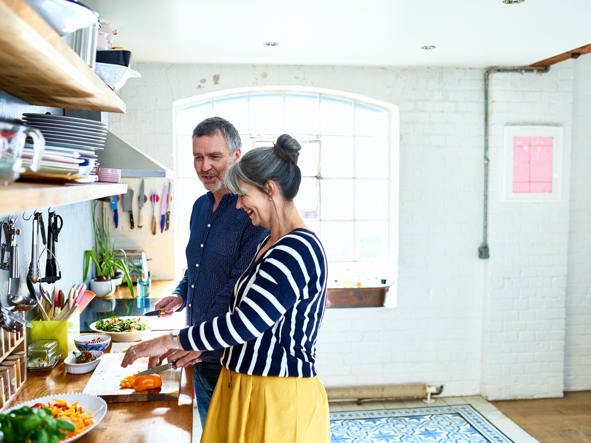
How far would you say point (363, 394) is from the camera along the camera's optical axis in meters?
4.35

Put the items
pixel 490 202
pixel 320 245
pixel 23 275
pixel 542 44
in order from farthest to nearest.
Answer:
1. pixel 490 202
2. pixel 542 44
3. pixel 23 275
4. pixel 320 245

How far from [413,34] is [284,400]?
250 centimetres

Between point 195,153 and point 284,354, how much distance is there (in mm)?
1017

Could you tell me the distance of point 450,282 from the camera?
4.50 m

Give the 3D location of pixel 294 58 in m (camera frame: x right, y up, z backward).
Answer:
(-0.01, 1.23, -3.95)

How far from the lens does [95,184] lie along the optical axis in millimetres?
1559

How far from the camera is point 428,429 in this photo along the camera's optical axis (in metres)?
3.87

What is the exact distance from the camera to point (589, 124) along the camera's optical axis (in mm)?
4435

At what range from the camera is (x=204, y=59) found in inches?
157

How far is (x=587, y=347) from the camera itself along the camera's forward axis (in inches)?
180

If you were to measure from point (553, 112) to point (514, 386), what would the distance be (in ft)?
7.55

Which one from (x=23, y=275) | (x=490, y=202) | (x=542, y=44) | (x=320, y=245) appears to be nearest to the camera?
(x=320, y=245)

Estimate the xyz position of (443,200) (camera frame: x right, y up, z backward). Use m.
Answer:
(1.24, 0.17, -4.43)

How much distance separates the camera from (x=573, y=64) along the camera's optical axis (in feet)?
14.2

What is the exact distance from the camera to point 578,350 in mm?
4564

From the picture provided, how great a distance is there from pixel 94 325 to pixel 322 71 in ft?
8.81

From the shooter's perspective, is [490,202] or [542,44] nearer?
[542,44]

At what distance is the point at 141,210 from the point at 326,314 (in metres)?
1.74

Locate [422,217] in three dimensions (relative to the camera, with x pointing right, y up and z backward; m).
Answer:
(1.07, 0.04, -4.43)

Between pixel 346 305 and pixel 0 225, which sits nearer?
pixel 0 225

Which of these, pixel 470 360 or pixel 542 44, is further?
pixel 470 360

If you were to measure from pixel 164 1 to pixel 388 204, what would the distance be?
8.86 ft
